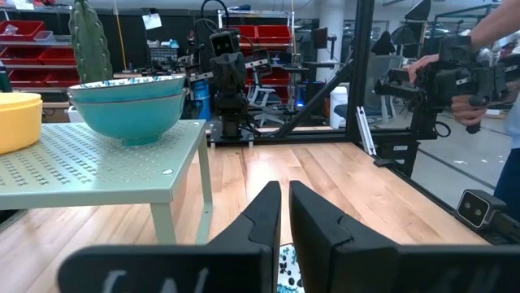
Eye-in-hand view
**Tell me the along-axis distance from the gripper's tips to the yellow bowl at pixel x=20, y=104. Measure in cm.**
17.2 cm more.

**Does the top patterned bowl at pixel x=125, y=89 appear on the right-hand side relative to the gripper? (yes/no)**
no

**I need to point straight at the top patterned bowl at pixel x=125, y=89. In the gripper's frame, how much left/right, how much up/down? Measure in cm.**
Go 13.6 cm left and 2.5 cm up.

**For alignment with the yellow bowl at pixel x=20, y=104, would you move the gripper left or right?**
Left, that's it.

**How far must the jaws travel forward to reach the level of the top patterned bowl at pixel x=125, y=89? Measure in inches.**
5.8 in forward.

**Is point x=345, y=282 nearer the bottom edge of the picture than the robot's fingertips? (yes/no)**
Yes.

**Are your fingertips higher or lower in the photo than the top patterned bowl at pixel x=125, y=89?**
The fingertips are lower in the photo.

